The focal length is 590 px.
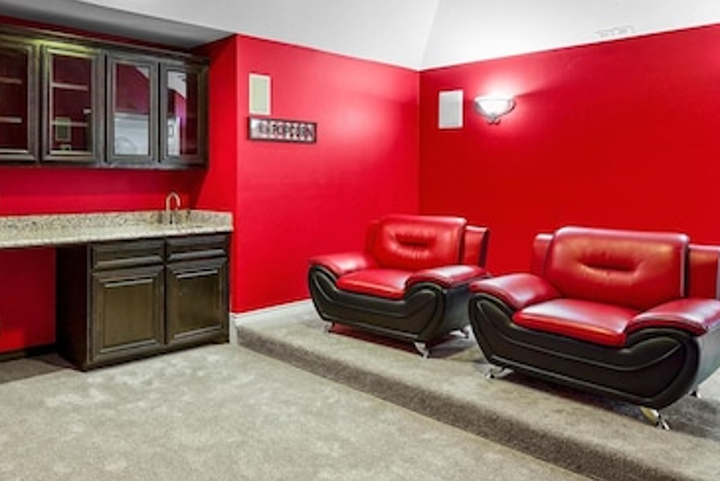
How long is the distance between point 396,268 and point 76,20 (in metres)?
3.04

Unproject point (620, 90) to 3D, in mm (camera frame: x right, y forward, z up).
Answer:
(2141, 5210, 1283)

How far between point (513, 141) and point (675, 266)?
2.36 meters

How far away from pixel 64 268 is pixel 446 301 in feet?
8.91

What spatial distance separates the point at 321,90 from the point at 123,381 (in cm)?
295

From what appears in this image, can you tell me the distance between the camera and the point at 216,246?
458 centimetres

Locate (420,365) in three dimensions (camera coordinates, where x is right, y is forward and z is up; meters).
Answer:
(0.36, 3.99, -0.78)

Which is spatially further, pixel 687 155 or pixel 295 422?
pixel 687 155

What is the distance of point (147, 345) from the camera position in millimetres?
4182

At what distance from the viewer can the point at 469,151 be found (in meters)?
6.07

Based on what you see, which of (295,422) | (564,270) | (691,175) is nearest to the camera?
(295,422)

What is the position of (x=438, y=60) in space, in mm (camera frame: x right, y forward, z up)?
(774, 6056, 1852)

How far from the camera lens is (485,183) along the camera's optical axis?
237 inches

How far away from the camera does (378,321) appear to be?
4.30 meters

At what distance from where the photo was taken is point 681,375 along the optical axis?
10.2 ft

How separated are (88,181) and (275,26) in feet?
6.35

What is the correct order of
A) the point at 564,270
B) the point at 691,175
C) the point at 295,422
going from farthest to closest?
the point at 691,175
the point at 564,270
the point at 295,422

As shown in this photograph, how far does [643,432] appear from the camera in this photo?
316cm

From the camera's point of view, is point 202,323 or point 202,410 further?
point 202,323

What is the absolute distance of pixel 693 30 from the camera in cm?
482

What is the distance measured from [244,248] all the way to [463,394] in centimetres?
207

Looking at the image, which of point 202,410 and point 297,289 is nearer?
point 202,410

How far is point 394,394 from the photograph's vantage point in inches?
146
